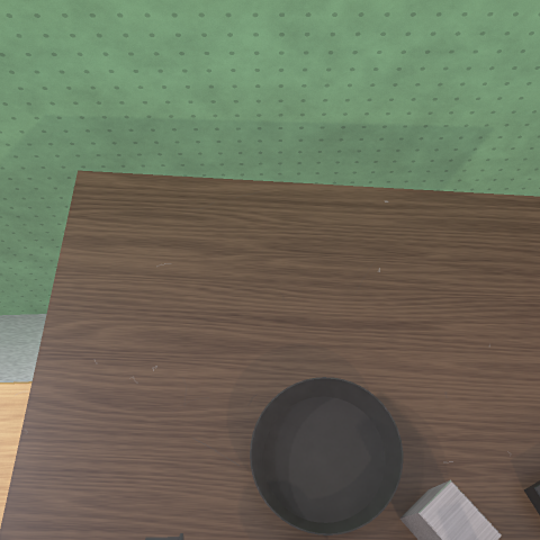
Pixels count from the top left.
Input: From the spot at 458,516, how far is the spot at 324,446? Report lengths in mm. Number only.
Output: 121
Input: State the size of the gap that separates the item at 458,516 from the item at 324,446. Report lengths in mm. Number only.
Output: 16
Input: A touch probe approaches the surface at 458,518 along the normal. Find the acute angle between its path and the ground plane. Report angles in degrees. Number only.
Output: 90
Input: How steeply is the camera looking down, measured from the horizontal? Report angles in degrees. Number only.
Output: 66
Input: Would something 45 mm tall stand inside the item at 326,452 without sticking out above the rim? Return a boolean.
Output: False
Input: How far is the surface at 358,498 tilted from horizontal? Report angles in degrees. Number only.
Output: 0
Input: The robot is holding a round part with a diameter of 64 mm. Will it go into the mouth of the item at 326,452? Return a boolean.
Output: True
